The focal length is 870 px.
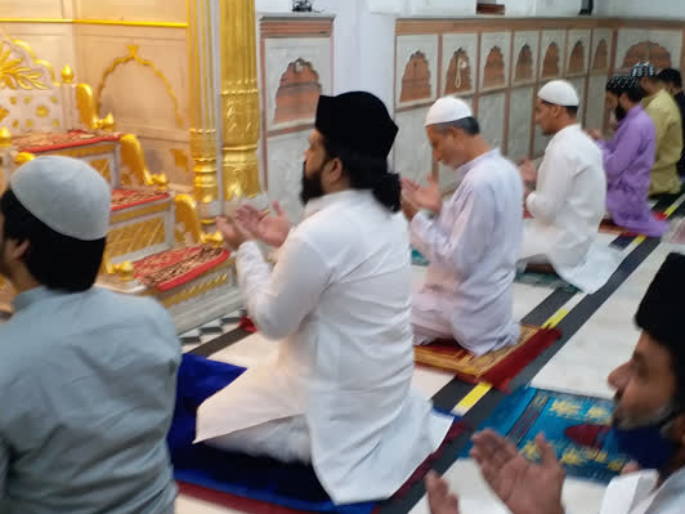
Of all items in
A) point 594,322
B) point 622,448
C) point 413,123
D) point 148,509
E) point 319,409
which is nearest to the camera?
point 622,448

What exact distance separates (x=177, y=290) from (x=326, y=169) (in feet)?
5.75

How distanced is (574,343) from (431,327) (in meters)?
0.74

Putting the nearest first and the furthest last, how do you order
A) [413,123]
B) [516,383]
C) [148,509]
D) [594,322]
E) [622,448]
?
[622,448], [148,509], [516,383], [594,322], [413,123]

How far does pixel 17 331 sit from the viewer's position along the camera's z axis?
1452 mm

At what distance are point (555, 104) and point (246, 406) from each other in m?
2.93

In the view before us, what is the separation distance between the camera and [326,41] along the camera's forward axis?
5.30 metres

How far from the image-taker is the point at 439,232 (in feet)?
13.0

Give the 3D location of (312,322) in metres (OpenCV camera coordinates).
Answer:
(-0.09, 0.20, 2.70)

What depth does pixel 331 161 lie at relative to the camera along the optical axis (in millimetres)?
2696

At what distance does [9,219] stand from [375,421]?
155cm

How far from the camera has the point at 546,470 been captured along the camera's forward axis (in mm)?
1390

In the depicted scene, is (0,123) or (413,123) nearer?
(0,123)

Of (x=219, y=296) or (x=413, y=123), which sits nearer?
(x=219, y=296)

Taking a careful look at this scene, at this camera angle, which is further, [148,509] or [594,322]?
[594,322]

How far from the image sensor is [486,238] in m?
3.82

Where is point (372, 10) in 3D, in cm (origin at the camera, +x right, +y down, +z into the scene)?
(22, -176, 631)

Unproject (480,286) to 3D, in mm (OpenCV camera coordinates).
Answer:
(626, 134, 3910)

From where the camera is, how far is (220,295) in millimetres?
4553

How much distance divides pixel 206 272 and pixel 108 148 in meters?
0.91

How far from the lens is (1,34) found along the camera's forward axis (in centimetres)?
462

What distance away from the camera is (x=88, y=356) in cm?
149

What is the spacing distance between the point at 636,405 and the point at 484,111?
23.0 feet
